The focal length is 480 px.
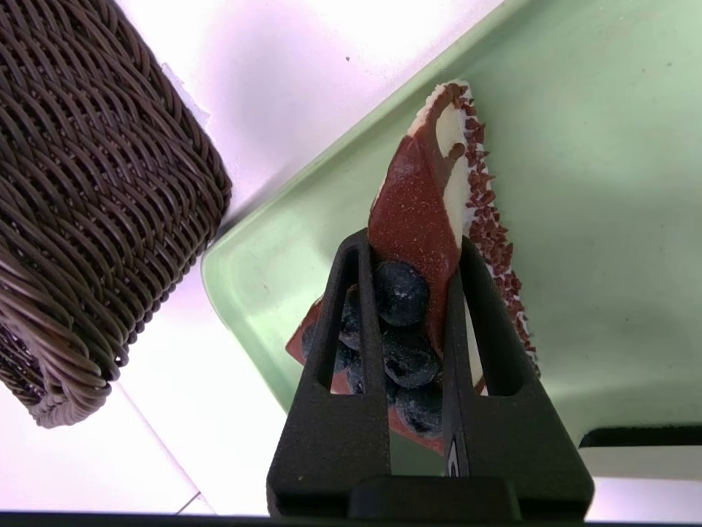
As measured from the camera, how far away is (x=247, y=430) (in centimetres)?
37.0

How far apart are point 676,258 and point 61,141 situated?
185 millimetres

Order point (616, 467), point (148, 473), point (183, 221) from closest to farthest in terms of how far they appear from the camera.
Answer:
1. point (616, 467)
2. point (183, 221)
3. point (148, 473)

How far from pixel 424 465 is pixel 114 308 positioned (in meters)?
0.131

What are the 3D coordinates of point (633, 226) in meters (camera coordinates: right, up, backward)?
(0.067, 0.009, -0.111)

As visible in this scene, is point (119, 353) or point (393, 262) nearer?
point (393, 262)

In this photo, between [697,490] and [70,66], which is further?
[70,66]

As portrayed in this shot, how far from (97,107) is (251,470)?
0.342m

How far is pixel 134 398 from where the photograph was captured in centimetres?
59.0

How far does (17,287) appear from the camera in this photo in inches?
5.08

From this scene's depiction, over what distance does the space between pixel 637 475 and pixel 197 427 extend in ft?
1.396

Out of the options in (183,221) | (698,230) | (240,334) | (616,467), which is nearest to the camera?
(698,230)

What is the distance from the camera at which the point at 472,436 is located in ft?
0.252

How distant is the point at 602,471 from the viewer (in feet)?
0.410

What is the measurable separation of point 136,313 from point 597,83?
0.160 m

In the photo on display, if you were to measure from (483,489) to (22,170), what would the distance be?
160mm

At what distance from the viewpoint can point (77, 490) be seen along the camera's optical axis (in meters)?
0.556

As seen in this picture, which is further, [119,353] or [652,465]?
[119,353]

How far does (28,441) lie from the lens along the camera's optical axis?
0.539m

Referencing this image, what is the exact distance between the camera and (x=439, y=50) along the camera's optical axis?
0.121 m

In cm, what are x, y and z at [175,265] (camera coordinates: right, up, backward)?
(-6.9, -0.1, -18.8)

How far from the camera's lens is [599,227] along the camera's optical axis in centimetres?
11.6

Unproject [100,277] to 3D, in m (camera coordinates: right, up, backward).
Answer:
(-0.083, -0.004, -0.158)
